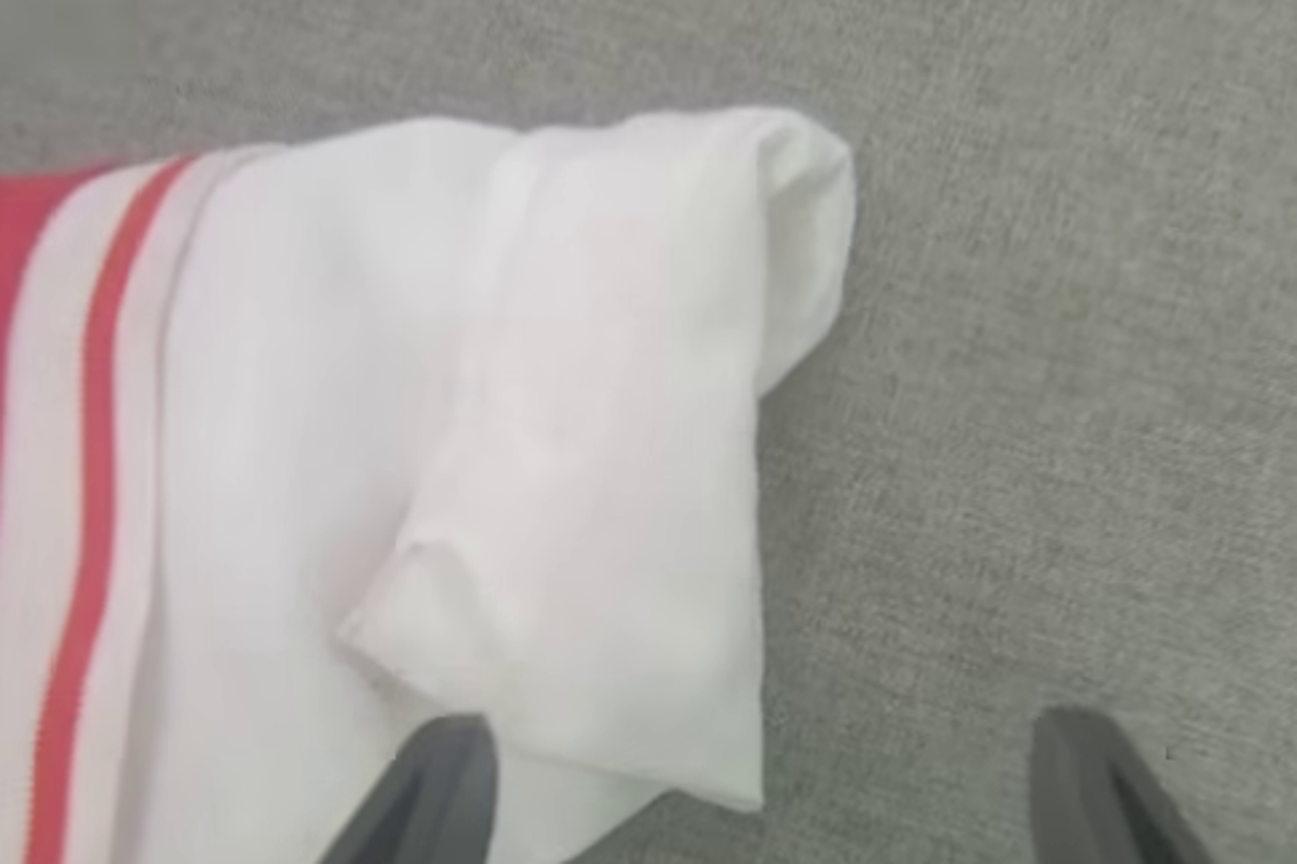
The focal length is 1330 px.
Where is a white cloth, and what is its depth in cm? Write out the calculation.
Position in the image: (493, 314)
Opposite edges: (164, 501), (757, 563)
Apparent size = √((757 − 164)² + (563 − 501)²) = 596 px
Physical size ≈ 6.4 cm
Distance = focal length × physical size / apparent size = 1330 × 6.4 / 596 = 14.3 cm
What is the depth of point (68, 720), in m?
0.14
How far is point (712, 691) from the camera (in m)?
0.13
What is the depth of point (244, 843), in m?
0.14
